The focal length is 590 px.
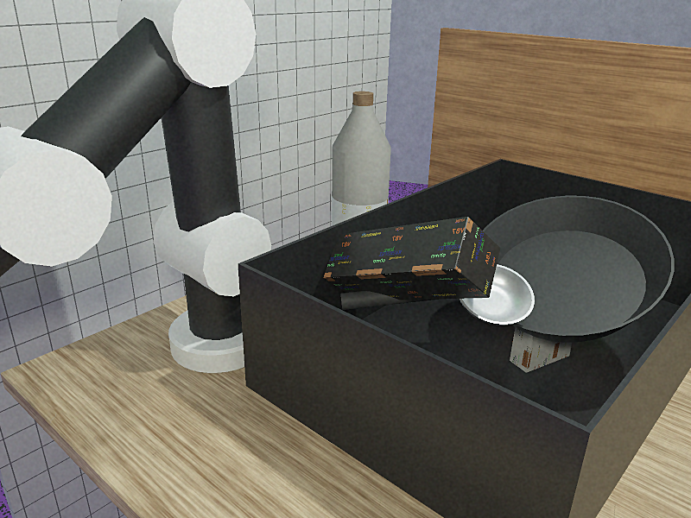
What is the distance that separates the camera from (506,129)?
1.233m

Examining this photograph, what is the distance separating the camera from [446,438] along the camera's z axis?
0.531m

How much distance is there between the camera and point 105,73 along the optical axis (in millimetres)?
555

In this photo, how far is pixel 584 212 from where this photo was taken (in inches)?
32.00

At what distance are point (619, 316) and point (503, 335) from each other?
0.584 feet

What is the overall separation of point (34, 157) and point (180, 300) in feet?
1.560

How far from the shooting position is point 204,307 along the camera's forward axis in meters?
0.749

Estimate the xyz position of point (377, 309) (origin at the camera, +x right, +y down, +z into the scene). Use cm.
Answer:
(4.9, 7.7, 90.8)

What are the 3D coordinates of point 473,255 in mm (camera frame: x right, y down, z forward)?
(139, -4, 646)

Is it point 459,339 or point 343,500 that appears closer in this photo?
point 343,500

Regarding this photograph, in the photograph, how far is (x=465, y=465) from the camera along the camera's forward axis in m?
0.525

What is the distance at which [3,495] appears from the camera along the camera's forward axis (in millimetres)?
1727

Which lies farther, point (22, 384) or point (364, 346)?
point (22, 384)

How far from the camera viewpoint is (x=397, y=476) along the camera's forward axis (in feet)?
1.949

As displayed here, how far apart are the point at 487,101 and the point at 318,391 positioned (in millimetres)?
831

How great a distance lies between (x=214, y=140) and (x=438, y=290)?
0.305m

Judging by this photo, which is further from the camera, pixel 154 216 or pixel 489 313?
pixel 154 216
